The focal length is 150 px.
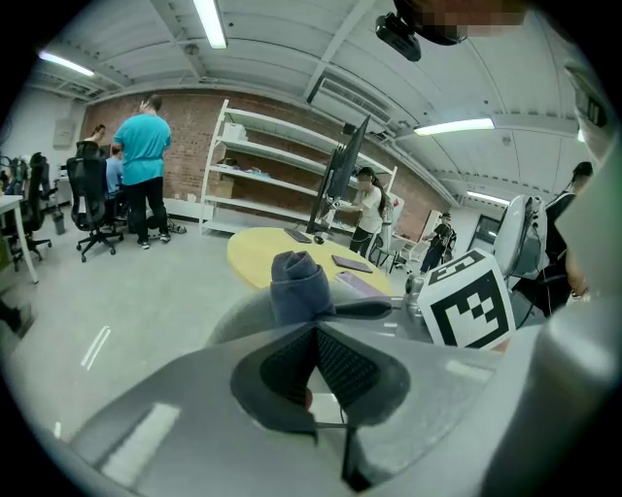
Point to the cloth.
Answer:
[298,281]

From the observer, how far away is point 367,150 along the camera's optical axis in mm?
2618

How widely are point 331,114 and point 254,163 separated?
1.669 meters

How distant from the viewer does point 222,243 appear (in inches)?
76.01

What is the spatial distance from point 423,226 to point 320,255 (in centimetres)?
484.8

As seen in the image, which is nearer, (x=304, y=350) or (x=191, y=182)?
(x=304, y=350)

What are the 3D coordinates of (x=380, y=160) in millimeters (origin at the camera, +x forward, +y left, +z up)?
(2762, -1492, 1972)

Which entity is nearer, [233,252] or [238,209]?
[233,252]

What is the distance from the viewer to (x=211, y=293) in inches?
42.16

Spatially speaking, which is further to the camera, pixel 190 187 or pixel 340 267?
pixel 190 187

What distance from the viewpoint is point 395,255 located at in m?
2.747

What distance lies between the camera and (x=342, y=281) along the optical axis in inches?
15.27

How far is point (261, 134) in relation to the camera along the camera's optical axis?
2.050 meters

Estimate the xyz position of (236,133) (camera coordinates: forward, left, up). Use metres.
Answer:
(1.505, 1.003, 1.547)

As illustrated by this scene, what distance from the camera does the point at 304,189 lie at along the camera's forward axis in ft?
6.910

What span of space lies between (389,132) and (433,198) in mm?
2771

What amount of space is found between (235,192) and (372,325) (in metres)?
2.847

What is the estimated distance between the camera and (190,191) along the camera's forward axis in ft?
6.863
